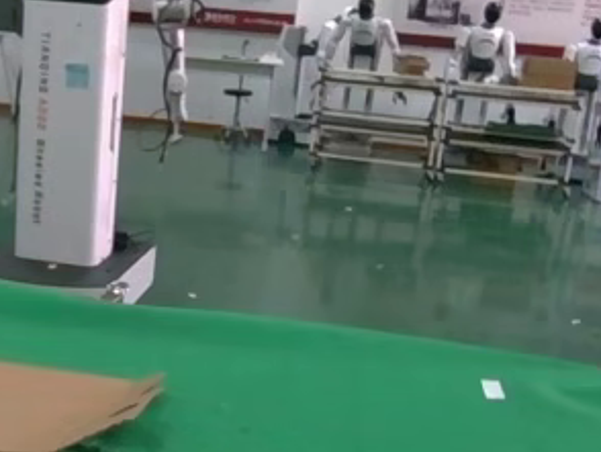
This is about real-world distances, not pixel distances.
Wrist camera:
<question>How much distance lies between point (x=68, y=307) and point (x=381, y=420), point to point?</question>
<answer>Straight line: 342 millimeters.</answer>
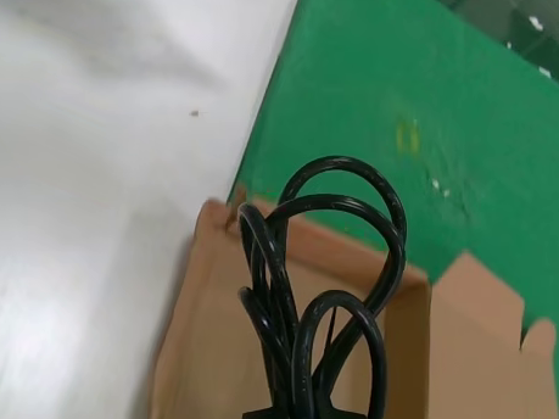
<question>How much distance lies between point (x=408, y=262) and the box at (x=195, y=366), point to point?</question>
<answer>Straight line: 248 millimeters.</answer>
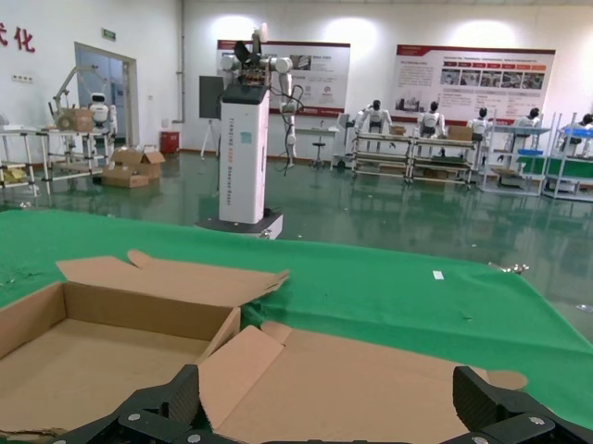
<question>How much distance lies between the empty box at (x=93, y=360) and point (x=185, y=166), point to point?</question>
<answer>Straight line: 6158 millimeters.</answer>
